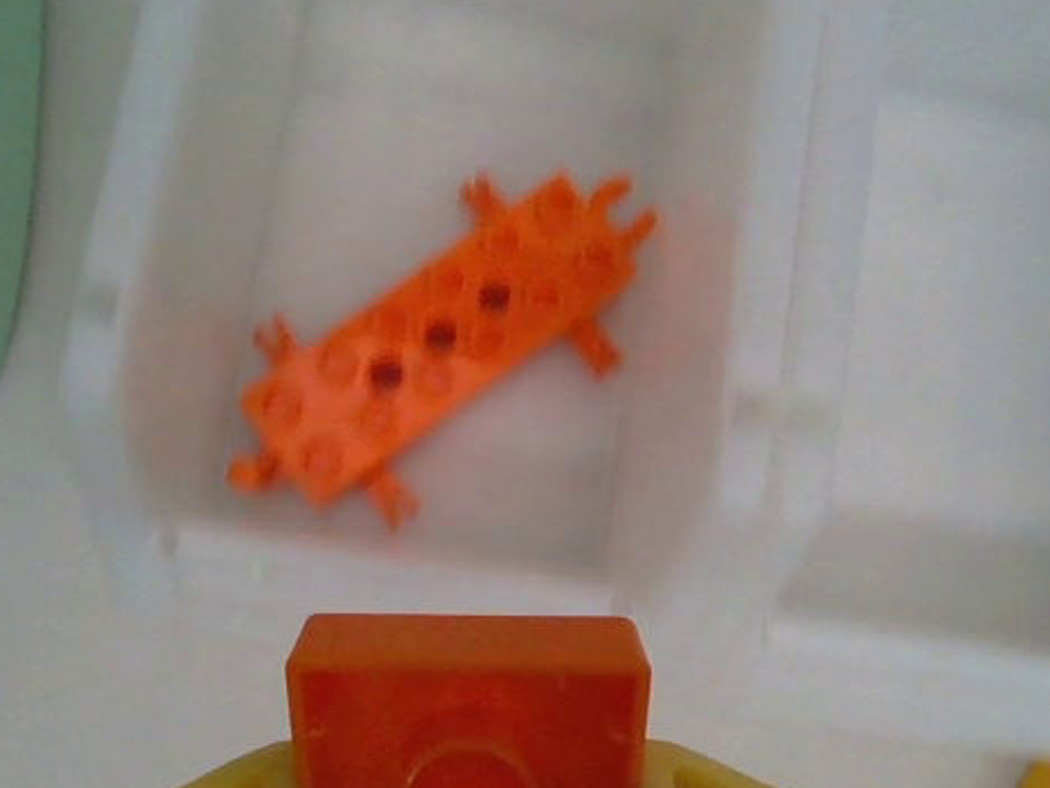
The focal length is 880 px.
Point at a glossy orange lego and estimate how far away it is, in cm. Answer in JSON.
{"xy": [345, 404], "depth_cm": 20.4}
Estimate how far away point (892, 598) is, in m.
0.225
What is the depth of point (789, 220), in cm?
15.3
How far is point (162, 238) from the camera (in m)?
0.156
